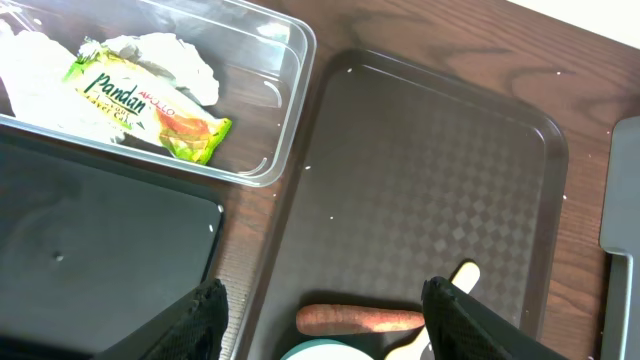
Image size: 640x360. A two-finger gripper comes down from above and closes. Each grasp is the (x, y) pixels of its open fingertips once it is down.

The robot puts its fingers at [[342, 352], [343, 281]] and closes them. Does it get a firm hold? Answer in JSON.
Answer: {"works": true}

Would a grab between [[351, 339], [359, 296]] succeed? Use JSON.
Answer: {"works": true}

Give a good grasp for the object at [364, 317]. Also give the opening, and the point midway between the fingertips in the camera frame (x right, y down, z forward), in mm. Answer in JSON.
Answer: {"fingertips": [[358, 341], [360, 293]], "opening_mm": 45, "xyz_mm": [36, 134, 318]}

